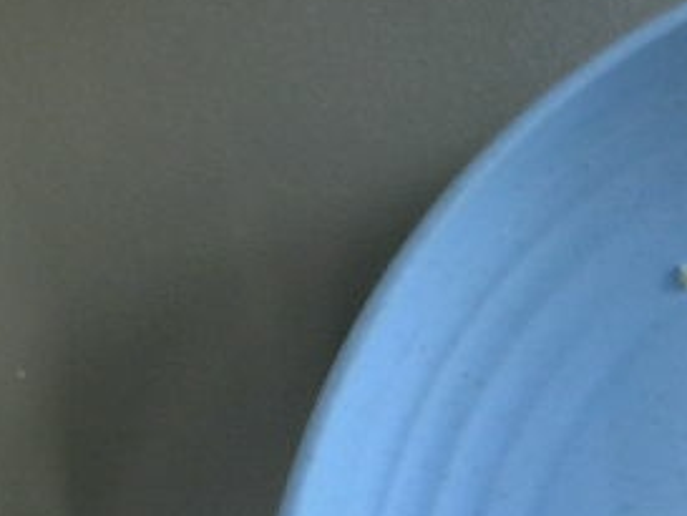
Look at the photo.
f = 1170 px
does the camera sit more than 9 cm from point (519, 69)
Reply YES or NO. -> YES
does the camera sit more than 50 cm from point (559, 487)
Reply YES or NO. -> NO
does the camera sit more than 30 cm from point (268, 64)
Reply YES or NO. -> NO
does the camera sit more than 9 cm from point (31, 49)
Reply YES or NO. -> YES
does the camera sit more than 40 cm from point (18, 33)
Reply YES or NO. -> NO
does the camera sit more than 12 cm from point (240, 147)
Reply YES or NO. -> YES
